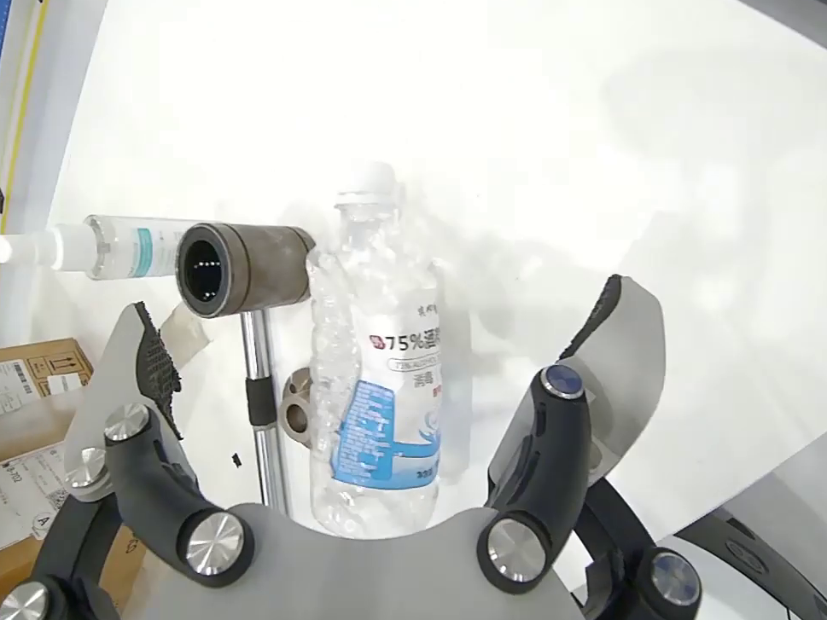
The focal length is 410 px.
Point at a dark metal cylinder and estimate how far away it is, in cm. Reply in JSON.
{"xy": [232, 269], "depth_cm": 21.0}
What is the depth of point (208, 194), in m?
0.328
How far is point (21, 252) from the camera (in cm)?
20.5
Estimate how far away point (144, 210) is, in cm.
38.6
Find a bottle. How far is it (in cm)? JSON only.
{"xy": [107, 247], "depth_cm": 23.3}
